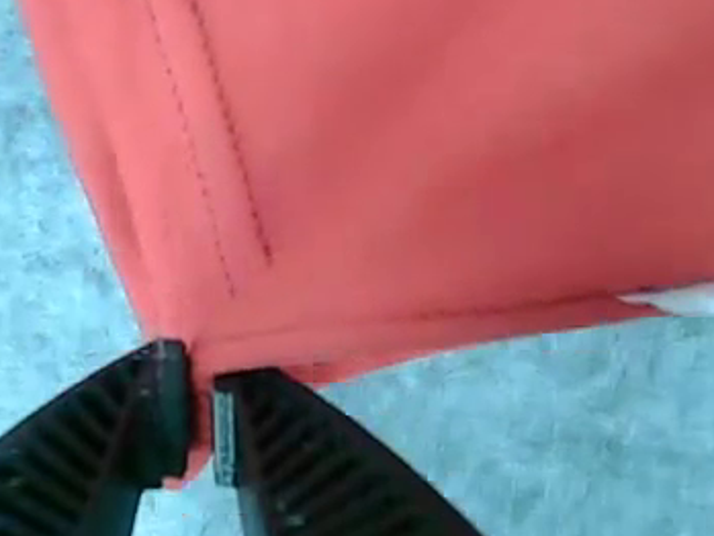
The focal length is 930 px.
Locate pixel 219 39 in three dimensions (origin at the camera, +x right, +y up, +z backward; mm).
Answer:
(-20, 33, -131)

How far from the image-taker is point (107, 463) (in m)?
0.104

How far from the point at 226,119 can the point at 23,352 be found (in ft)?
0.202

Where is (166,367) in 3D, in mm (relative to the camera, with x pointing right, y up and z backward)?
(-26, -14, -125)

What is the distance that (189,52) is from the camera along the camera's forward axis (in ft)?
0.430

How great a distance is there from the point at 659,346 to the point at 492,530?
0.047 metres

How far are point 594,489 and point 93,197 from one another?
0.106m

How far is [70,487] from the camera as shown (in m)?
0.100

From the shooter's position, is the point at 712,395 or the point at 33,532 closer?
the point at 33,532

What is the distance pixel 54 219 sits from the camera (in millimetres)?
152

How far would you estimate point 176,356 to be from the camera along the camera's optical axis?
0.128 m

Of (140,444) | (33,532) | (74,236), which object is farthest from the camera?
(74,236)

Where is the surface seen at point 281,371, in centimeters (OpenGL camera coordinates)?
(-1.1, -1.5, -13.2)

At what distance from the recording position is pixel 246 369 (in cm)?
13.2

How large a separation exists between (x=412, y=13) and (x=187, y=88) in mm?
34

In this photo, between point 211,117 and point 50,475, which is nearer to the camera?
point 50,475

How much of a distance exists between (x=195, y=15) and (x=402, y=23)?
0.030 meters

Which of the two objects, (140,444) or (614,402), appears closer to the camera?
(140,444)

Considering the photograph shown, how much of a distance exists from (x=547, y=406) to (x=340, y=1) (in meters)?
0.083

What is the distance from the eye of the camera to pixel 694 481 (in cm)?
18.3

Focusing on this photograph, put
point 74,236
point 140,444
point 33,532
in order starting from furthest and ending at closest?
point 74,236 → point 140,444 → point 33,532

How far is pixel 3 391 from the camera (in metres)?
0.165

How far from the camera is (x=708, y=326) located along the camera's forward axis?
0.170m
